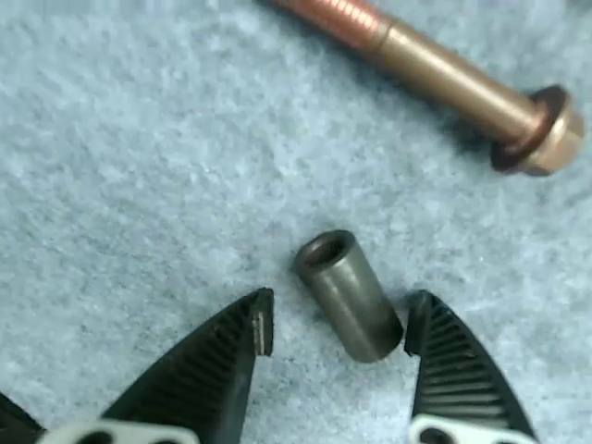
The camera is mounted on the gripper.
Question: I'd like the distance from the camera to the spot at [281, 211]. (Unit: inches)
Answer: Maybe 4.3 inches.

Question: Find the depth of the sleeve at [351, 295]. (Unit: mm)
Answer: Estimated at 108 millimeters.

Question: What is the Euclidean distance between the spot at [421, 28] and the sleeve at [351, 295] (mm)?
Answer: It comes to 64 millimeters.

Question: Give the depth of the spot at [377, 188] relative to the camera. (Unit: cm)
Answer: The spot at [377, 188] sits about 10.5 centimeters away.

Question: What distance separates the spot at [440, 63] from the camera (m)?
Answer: Approximately 0.083 meters.

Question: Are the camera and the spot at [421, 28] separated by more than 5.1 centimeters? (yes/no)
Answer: Yes

